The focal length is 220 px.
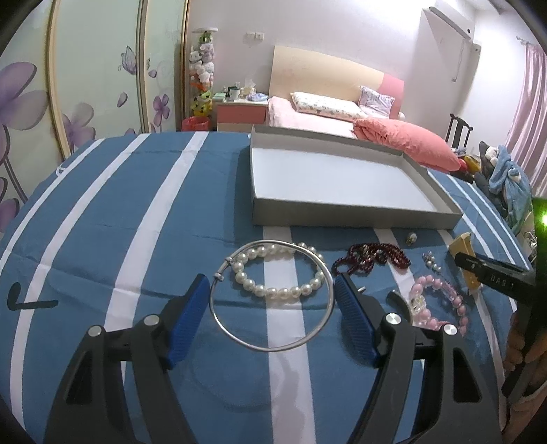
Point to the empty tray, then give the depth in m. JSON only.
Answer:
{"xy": [344, 216], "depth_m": 0.213}

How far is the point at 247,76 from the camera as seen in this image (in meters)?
1.73

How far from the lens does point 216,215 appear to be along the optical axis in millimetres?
218

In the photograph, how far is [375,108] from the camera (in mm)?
1787

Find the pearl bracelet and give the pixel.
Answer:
[279,273]

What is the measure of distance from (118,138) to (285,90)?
187.0 centimetres

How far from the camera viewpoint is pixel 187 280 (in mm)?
159

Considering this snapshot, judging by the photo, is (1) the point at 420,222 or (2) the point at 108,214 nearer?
(2) the point at 108,214

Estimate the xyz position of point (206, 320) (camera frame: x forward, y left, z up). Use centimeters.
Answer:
(13.8, 4.8, -7.1)

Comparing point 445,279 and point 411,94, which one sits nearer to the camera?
point 445,279

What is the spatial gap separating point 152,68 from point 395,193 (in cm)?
163.8

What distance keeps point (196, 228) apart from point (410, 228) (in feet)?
0.85

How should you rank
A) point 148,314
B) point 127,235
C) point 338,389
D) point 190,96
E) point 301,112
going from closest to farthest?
point 338,389
point 148,314
point 127,235
point 301,112
point 190,96

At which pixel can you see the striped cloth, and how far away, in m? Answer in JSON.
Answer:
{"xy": [134, 212], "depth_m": 0.204}

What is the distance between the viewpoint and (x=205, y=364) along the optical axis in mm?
115

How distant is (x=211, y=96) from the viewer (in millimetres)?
1711

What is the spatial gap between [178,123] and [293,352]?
7.338 ft

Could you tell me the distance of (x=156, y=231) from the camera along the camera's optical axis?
0.19 meters

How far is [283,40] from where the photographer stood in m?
1.49

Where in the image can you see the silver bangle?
(271, 296)

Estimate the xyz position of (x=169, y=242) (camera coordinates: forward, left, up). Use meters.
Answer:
(0.184, 0.097, -0.019)
